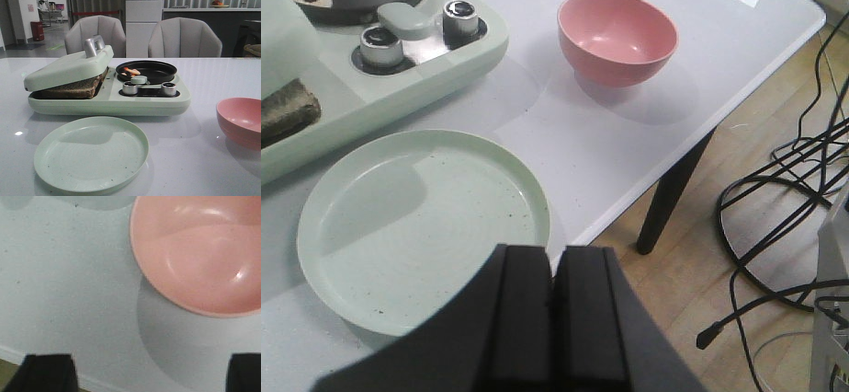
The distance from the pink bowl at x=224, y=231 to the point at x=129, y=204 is 0.089 m.
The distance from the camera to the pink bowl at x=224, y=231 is 0.355 m.
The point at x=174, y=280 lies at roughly 0.344 m from the camera.
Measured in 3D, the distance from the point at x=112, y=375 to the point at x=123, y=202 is 0.154 m.
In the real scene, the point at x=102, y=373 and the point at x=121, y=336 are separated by 0.033 m, point to point.
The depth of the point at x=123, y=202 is 0.379 m.
